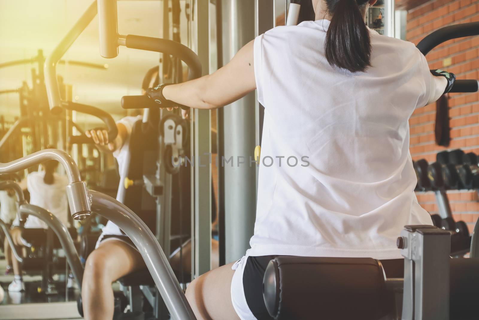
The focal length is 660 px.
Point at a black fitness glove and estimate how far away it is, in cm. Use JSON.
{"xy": [161, 98], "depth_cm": 174.9}
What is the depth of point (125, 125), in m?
2.918
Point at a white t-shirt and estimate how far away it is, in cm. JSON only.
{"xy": [336, 147], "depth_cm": 149.0}
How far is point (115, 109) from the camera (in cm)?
286.7
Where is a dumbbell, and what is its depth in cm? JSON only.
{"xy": [462, 169], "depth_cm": 363.0}
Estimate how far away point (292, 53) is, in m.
1.501
